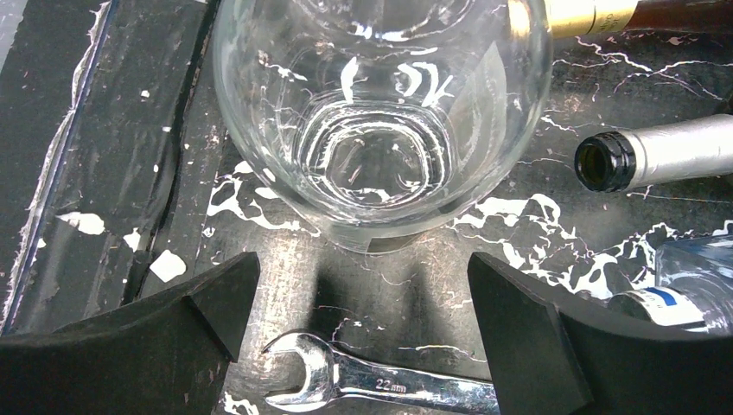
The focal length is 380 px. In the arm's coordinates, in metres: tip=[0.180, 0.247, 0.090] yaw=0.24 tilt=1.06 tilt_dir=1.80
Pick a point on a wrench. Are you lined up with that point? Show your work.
Wrench: pixel (342, 376)
Spot straight below the gripper: (360, 267)
Offset right in the image ~ -0.011 m
Offset up in the image ~ -0.061 m
Image right, in the arm's axes = (cos(yaw), sin(yaw)) = (cos(0.24), sin(0.24)) = (0.971, 0.238)
Image up, in the arm's axes = (-sin(yaw), cos(yaw)) = (-0.238, 0.971)
Move = offset right * image right + offset up * image up = -0.011 * (0.971, 0.238) + (-0.061) * (-0.238, 0.971) = (0.004, -0.062) m
Goal = tip + move = (0.180, 0.247) + (0.004, -0.062) = (0.184, 0.185) m
Distance to move = sqrt(0.004**2 + (-0.062)**2) = 0.062 m
Lined up (within 0.02 m)? 0.062 >= 0.02, so no
